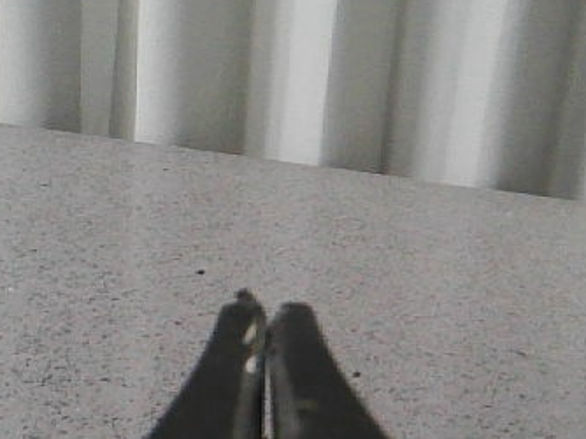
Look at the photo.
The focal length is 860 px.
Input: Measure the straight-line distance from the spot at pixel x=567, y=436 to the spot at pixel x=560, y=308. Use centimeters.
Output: 12.6 centimeters
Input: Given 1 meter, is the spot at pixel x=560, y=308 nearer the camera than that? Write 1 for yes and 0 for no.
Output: 1
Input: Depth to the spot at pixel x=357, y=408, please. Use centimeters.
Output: 8.9 centimeters
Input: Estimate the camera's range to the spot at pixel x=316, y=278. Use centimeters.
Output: 51.4 centimeters
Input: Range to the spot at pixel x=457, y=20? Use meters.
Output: 0.663 meters
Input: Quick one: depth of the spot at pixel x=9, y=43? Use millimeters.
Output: 716 millimeters
